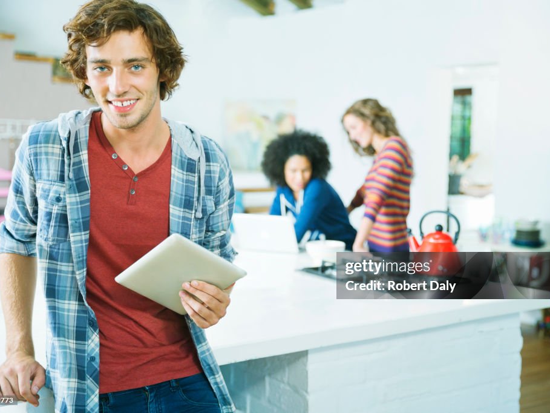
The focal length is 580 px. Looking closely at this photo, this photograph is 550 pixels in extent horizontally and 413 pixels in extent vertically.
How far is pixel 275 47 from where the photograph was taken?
681 centimetres

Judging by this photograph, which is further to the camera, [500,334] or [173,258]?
[500,334]

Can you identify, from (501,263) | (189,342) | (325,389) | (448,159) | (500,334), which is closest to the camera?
(189,342)

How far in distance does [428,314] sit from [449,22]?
4006 millimetres

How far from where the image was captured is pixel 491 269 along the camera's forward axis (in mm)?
2091

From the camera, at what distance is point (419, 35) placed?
535 cm

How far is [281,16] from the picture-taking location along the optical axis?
669 cm

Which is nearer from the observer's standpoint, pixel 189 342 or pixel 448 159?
pixel 189 342

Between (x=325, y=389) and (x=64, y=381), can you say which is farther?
(x=325, y=389)

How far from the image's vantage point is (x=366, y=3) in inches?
230

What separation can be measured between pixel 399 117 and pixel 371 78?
0.56 metres

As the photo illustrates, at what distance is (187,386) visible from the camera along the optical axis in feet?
3.89

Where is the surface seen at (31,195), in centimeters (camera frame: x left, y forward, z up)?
(47, 110, 2)

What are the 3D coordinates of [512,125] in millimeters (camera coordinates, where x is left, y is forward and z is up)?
(-1901, 4622, 652)

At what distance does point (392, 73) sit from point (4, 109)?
12.2 ft

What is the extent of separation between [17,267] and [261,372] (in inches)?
33.9

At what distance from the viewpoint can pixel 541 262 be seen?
4.20m

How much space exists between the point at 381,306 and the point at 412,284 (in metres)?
0.21

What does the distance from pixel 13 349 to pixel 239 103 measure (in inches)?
244

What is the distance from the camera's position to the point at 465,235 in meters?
5.08

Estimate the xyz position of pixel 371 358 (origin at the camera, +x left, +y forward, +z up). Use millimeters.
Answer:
(-282, 1682, -442)

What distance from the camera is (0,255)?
3.74 feet

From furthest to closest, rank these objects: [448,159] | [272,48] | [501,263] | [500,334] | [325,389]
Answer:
1. [272,48]
2. [448,159]
3. [501,263]
4. [500,334]
5. [325,389]
